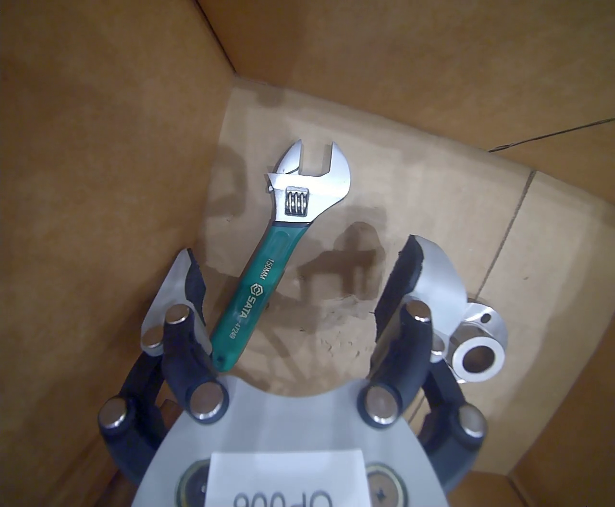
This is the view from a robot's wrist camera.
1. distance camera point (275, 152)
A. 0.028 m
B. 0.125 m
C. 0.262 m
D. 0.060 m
B
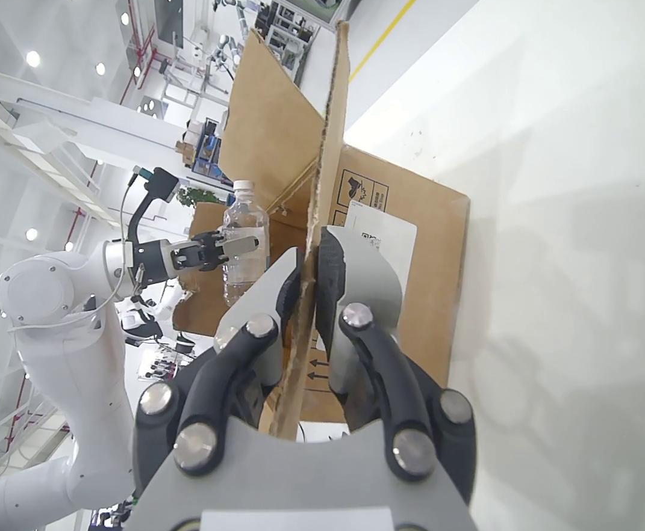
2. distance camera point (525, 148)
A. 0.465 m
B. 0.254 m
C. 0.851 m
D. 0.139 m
B
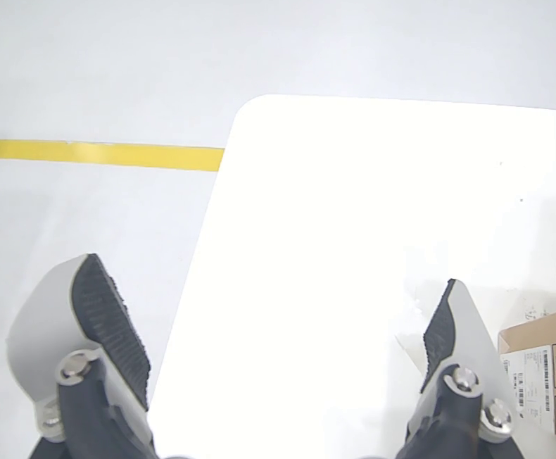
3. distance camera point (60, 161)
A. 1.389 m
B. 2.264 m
A
